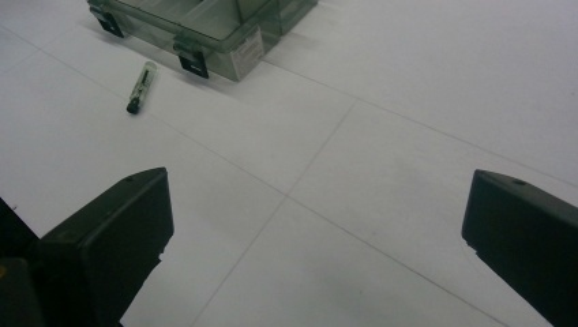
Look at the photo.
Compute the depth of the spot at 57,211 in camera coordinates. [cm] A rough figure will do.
20 cm
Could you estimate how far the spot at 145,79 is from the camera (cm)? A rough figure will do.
25 cm
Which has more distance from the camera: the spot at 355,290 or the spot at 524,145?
the spot at 524,145
